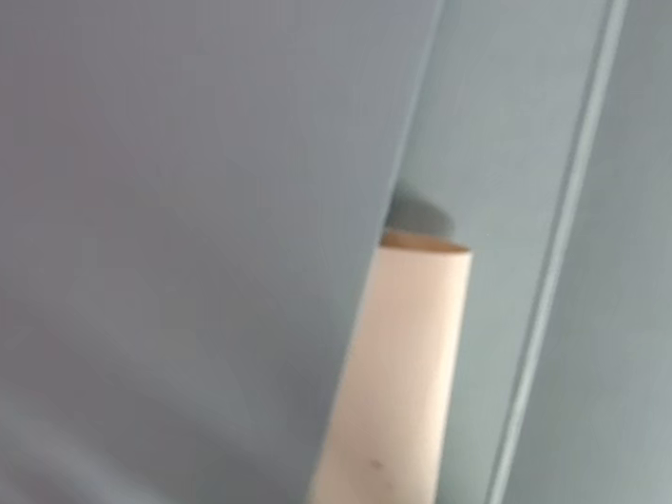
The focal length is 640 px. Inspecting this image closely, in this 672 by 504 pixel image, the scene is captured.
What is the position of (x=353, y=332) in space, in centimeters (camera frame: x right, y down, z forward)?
(0.2, 1.0, 8.1)

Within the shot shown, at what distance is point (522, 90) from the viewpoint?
7.4 cm

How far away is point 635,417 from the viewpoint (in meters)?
0.078

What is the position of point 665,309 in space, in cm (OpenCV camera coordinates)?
(4.0, 0.7, 7.9)

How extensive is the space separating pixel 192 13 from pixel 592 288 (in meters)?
0.056

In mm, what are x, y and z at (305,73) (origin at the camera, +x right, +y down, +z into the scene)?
(-4, -19, 74)

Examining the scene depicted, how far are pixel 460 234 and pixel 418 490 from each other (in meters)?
0.034

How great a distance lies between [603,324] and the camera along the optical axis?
7.9cm

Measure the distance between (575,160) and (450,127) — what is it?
1.5 cm

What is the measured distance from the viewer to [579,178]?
0.076 m

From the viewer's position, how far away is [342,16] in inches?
2.84

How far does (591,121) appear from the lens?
0.075 meters

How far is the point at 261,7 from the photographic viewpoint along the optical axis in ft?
0.237

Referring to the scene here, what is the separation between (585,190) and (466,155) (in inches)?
0.59

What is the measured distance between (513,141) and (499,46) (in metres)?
0.010

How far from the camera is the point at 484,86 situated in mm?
74

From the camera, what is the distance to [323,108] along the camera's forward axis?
75 mm
